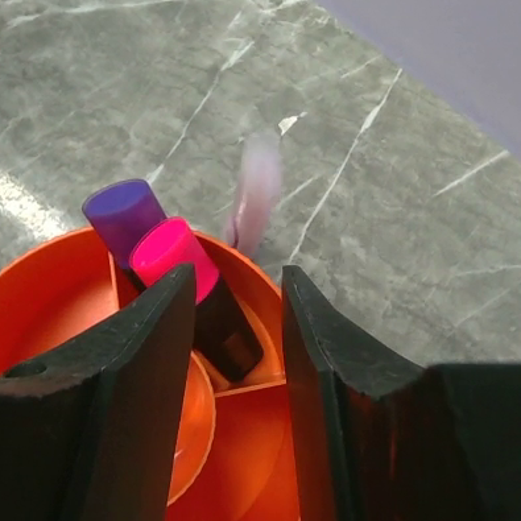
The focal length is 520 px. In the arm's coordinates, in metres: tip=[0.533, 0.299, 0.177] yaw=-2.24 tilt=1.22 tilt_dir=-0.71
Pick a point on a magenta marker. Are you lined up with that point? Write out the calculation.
Magenta marker: at (224, 338)
Where the gripper would land, going straight down: (223, 315)
Gap right in the picture ≈ 0.001 m
Gap up in the picture ≈ -0.008 m
Picture right, in the arm's axes = (cos(yaw), sin(yaw)) = (cos(-2.24), sin(-2.24)) = (-0.620, -0.784)
Picture up, in the arm's axes = (-sin(yaw), cos(yaw)) = (0.784, -0.620)
Move = gap right × picture right + gap up × picture up = 0.001 × (-0.620, -0.784) + (-0.008) × (0.784, -0.620) = (-0.007, 0.004) m
New position = tip + move = (0.533, 0.299) + (-0.007, 0.004) = (0.526, 0.303) m
Distance to move = √((-0.007)² + 0.004²) = 0.008 m
Lined up (within 0.02 m)? 0.008 < 0.02, so yes
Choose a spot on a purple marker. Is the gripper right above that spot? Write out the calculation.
Purple marker: at (122, 210)
Where the gripper would land, going straight down: (223, 315)
Gap right in the picture ≈ -0.039 m
Gap up in the picture ≈ 0.030 m
Picture right, in the arm's axes = (cos(yaw), sin(yaw)) = (cos(-2.24), sin(-2.24)) = (-0.620, -0.784)
Picture up, in the arm's axes = (-sin(yaw), cos(yaw)) = (0.784, -0.620)
Move = gap right × picture right + gap up × picture up = -0.039 × (-0.620, -0.784) + 0.030 × (0.784, -0.620) = (0.048, 0.012) m
New position = tip + move = (0.533, 0.299) + (0.048, 0.012) = (0.581, 0.311) m
Distance to move = √(0.048² + 0.012²) = 0.049 m
Lined up (within 0.02 m)? 0.049 ≥ 0.02, so no
